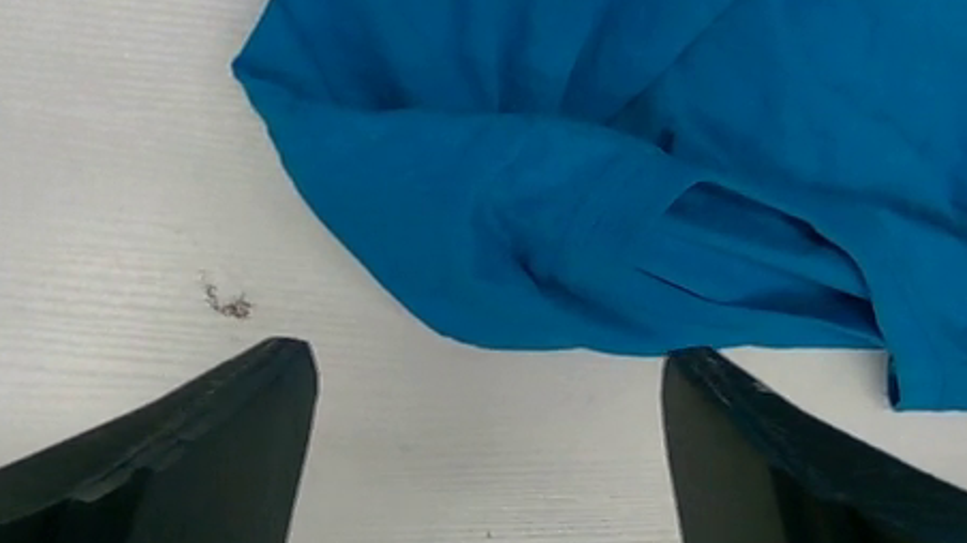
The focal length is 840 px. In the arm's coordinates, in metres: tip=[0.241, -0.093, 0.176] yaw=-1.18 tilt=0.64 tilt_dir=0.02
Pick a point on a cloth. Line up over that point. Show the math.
Cloth: pixel (754, 48)
Going straight down, the gripper lands at: (401, 211)
Offset right in the image ~ 0.120 m
Offset up in the image ~ 0.048 m
Image right, in the arm's axes = (cos(yaw), sin(yaw)) = (cos(-1.18), sin(-1.18)) = (0.381, -0.925)
Image up, in the arm's axes = (-sin(yaw), cos(yaw)) = (0.925, 0.381)
Move = offset right * image right + offset up * image up = 0.120 * (0.381, -0.925) + 0.048 * (0.925, 0.381) = (0.090, -0.093) m
New position = tip + move = (0.241, -0.093) + (0.090, -0.093) = (0.331, -0.186) m
Distance to move = sqrt(0.090**2 + (-0.093)**2) = 0.129 m
Lined up before the move (within 0.02 m)? 0.129 >= 0.02, so no
